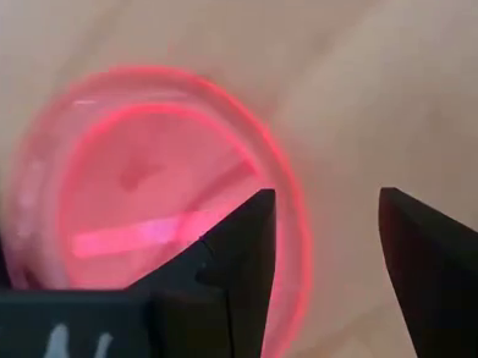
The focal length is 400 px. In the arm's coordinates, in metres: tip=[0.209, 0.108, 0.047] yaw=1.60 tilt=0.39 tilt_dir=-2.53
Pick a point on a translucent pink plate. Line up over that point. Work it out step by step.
Translucent pink plate: at (144, 193)
Going straight down, the gripper lands at: (344, 182)
Error right in the image ≈ -0.097 m
Error up in the image ≈ -0.008 m
Image right, in the arm's axes = (cos(yaw), sin(yaw)) = (cos(1.60), sin(1.60)) = (-0.029, 1.000)
Image up, in the arm's axes = (-sin(yaw), cos(yaw)) = (-1.000, -0.029)
Move = error right × image right + error up × image up = -0.097 × (-0.029, 1.000) + (-0.008) × (-1.000, -0.029) = (0.011, -0.097) m
Goal = tip + move = (0.209, 0.108) + (0.011, -0.097) = (0.220, 0.011) m
Length of the move = √(0.011² + (-0.097)²) = 0.098 m
Lined up to begin with (within 0.02 m)? 0.098 ≥ 0.02, so no
